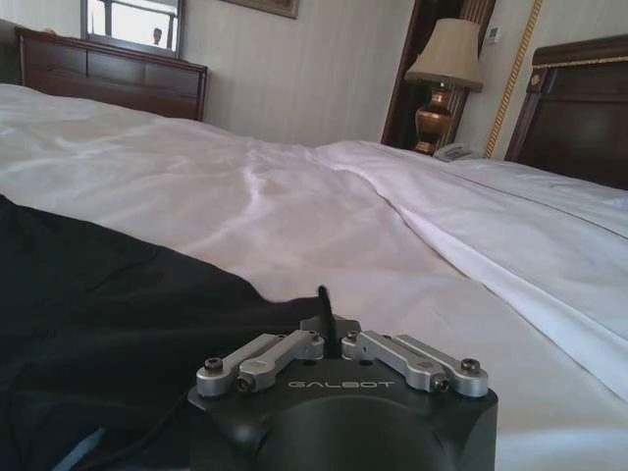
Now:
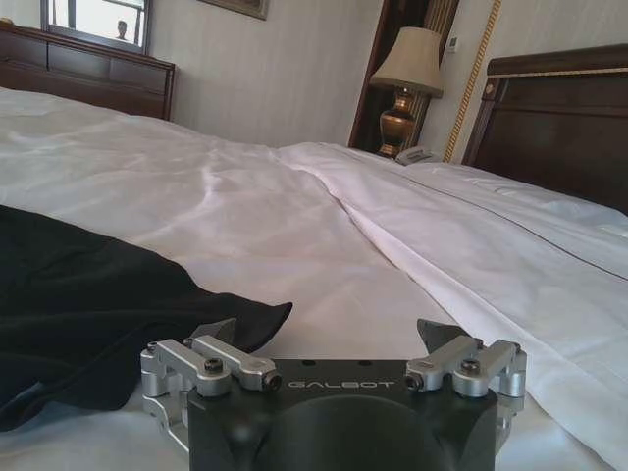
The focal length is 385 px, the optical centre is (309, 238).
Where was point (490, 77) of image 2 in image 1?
[535, 67]
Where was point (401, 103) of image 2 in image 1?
[438, 98]
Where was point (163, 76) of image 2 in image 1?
[196, 78]
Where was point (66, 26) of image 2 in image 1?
[103, 34]
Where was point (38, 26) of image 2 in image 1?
[78, 35]
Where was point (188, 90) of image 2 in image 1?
[220, 92]
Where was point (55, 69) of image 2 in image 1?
[94, 76]
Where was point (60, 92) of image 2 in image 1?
[98, 98]
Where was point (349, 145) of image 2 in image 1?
[383, 144]
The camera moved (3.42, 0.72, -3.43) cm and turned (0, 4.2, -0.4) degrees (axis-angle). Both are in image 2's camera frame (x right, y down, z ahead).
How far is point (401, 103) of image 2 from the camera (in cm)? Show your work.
Same point in image 1: (438, 98)
Lens distortion: small
Without the rotation = (438, 98) rotated by (0, -4.2, 0.4) degrees = (408, 102)
Shift in x = 408 - 401 = 7 px, too small to triangulate
Estimated depth ≈ 221.9 cm
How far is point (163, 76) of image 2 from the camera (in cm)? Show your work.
Same point in image 1: (196, 78)
Lens distortion: small
Without the rotation = (196, 78) rotated by (0, -4.2, 0.4) degrees = (166, 73)
Shift in x = 166 - 163 = 3 px, too small to triangulate
Estimated depth ≈ 254.9 cm
